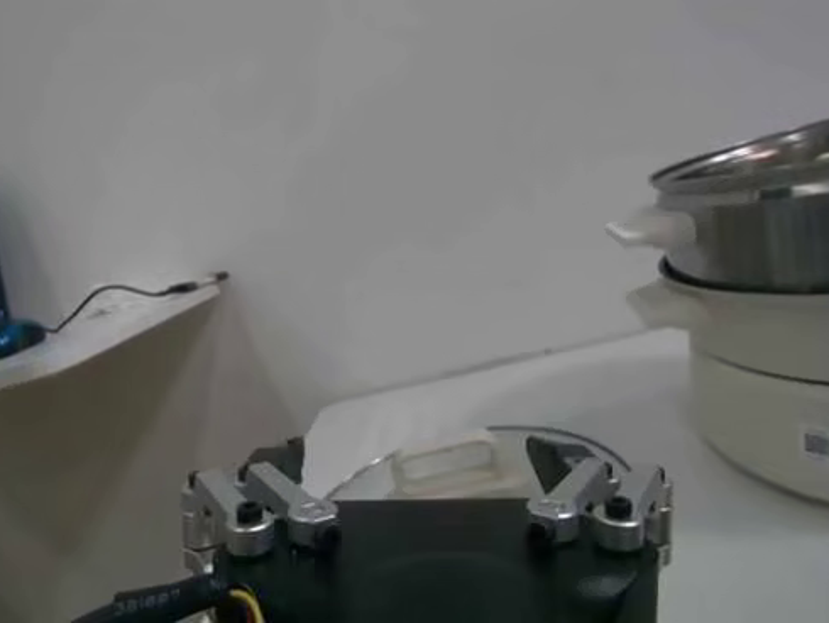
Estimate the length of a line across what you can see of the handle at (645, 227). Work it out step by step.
Physical span ≈ 6.3 cm
Edge pixels: (608, 224), (695, 232)
Apparent span = √((695 − 608)² + (232 − 224)²) = 87 px
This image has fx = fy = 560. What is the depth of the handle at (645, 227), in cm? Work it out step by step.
Depth = focal length × physical span ÷ apparent span = 560 × 6.3 ÷ 87 = 40.6 cm
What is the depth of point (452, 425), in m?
0.61
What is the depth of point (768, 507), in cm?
36.1
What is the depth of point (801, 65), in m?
0.63
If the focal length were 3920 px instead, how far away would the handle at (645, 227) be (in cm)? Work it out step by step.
Depth = focal length × physical span ÷ apparent span = 3920 × 6.3 ÷ 87 = 283.9 cm
